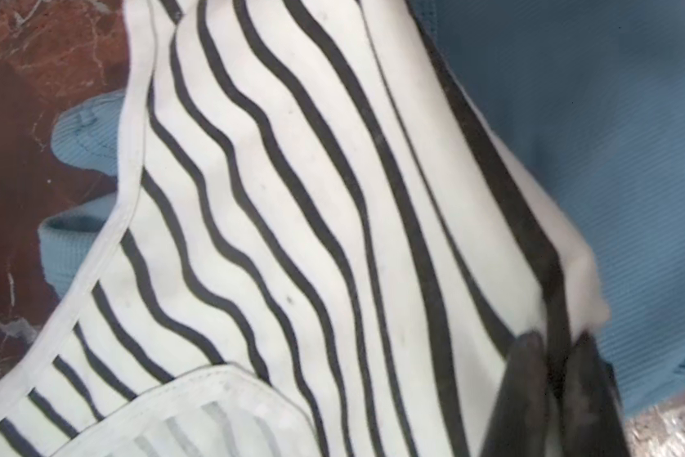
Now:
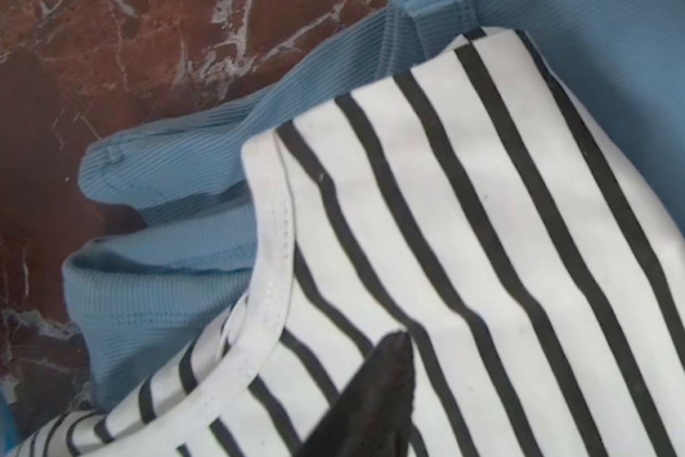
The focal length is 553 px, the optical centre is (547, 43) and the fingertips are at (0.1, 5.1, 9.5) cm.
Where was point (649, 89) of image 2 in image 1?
[584, 1]
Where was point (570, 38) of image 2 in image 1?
out of view
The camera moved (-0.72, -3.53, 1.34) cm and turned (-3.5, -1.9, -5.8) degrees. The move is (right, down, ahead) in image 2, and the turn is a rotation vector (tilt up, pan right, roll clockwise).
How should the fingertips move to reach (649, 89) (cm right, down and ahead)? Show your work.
Same point in image 1: (584, 1)
Lens distortion: small
With the camera's turn undone = (584, 1) rotated by (3.5, 1.9, 5.8) degrees = (609, -28)
Disparity in y = -28 - 89 = -117 px
Pixels from centre = -28 - 43 = -71 px
Depth = (focal length * move down - pixels from centre * move ahead) / disparity = (553 * (-3.53) - (-71) * 1.34) / (-117) = (-1952.09 - (-95.14)) / (-117) = -1856.95 / (-117) = 15.9 cm
Right of the camera = (x - centre x) * depth / focal length = (649 - 547) * 15.9 / 553 = 2.9 cm
Down from the camera = (y - centre y) * depth / focal length = (89 - 43) * 15.9 / 553 = 1.3 cm
From the fingertips = (right, down, depth) - fingertips = (2.9, 1.3, 15.9) - (0.1, 5.1, 9.5) = (2.8, -3.8, 6.4) cm
Would closing now pinch that exact spot? no
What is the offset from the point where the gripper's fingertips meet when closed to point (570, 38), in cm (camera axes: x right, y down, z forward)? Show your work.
Same point in image 1: out of view, so can't triangulate
Depth by eye: about 16.6 cm
Right of the camera = (x - centre x) * depth / focal length = (570 - 547) * 16.6 / 553 = 0.7 cm
Down from the camera = (y - centre y) * depth / focal length = (38 - 43) * 16.6 / 553 = -0.2 cm
From the fingertips = (right, down, depth) - fingertips = (0.7, -0.2, 16.6) - (0.1, 5.1, 9.5) = (0.6, -5.3, 7.1) cm
Would closing now pinch that exact spot? no
